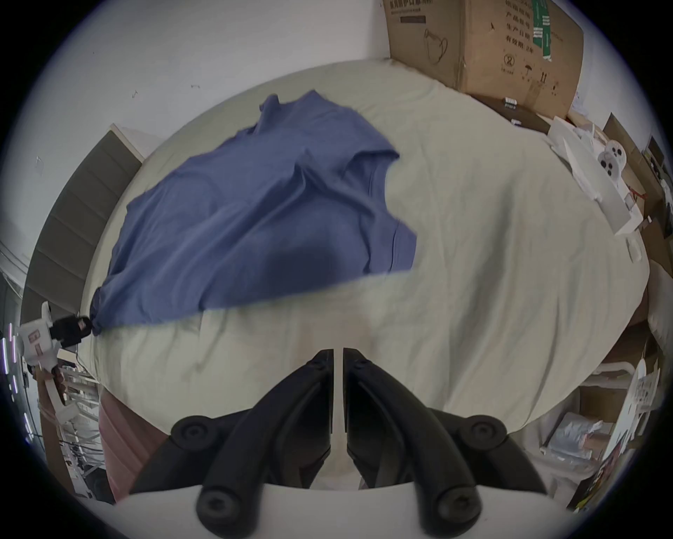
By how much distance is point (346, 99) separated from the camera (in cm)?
30.9

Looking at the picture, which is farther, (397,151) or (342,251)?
(397,151)

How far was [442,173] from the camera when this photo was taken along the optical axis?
0.621 ft

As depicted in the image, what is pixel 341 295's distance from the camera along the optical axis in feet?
0.515

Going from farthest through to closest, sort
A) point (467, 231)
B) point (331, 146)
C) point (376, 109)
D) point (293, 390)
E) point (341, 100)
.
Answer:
point (341, 100) → point (376, 109) → point (331, 146) → point (467, 231) → point (293, 390)

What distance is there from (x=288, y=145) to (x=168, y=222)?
244 mm

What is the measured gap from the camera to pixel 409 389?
0.391 feet

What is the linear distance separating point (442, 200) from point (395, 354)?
152 millimetres

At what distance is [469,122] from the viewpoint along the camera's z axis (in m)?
0.229

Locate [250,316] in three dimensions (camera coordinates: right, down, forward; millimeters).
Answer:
(-77, 41, 164)

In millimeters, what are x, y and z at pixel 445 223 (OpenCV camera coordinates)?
(101, -43, 165)

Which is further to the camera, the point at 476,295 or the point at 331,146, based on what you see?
the point at 331,146

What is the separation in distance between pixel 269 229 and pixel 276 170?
10.0 centimetres

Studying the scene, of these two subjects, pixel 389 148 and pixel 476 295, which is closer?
pixel 476 295

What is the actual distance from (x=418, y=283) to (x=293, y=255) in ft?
0.363

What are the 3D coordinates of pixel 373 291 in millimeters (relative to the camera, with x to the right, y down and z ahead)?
(29, 17, 154)

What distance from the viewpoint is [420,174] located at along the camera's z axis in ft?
0.633

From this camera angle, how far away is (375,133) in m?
0.237

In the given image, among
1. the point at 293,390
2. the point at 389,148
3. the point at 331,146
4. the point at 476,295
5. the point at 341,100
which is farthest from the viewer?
the point at 341,100

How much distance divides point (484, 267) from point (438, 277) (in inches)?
1.84

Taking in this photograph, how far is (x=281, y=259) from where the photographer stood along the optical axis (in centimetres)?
18.0

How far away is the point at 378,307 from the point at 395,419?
9.9cm

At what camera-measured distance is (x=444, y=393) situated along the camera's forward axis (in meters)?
0.112
